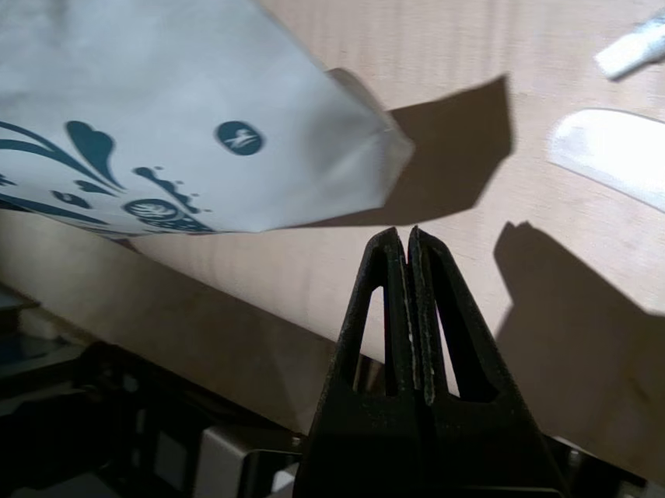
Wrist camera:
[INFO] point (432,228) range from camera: 20 cm
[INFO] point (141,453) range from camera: 57 cm
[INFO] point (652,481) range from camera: 16 cm
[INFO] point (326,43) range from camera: 23 cm
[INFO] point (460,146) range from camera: 19 cm
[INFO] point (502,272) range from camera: 19 cm
